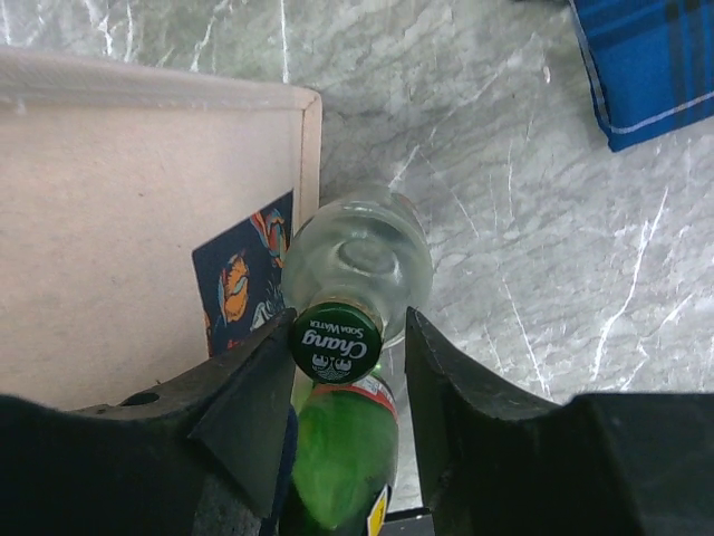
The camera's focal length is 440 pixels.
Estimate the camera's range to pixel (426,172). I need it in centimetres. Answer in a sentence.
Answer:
Pixel (426,172) is at a depth of 27.5 centimetres.
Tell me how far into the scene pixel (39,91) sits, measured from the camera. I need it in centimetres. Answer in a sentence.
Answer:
In camera coordinates, pixel (39,91) has a depth of 8.1 centimetres.
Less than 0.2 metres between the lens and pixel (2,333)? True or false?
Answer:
true
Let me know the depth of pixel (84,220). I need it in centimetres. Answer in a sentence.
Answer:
From the viewpoint of this photo, pixel (84,220) is 9.4 centimetres away.
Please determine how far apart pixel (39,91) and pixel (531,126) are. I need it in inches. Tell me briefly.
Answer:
Straight-line distance, pixel (39,91) to pixel (531,126): 9.6 inches.
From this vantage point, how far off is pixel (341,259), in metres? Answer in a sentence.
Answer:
In this image, the depth of pixel (341,259) is roughly 0.161 metres.
